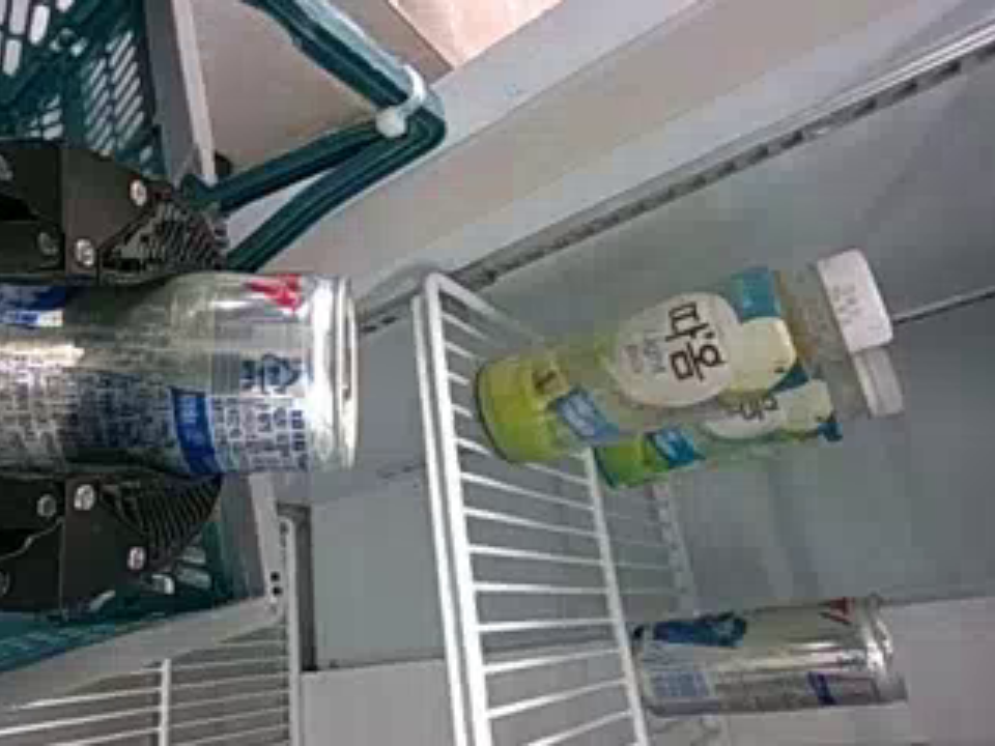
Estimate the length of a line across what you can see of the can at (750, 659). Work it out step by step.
True span: about 12.7 cm
Opposite edges: (639, 667), (890, 649)
Span in the image = sqrt((890 - 639)^2 + (667 - 649)^2) = 252 px
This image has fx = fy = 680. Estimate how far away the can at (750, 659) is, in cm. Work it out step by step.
Depth = focal length * true span / span in the image = 680 * 12.7 / 252 = 34.3 cm
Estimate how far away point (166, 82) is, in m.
0.20
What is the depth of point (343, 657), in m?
0.74
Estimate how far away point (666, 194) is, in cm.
31.5
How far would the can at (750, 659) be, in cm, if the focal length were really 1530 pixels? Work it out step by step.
Depth = focal length * true span / span in the image = 1530 * 12.7 / 252 = 77.1 cm
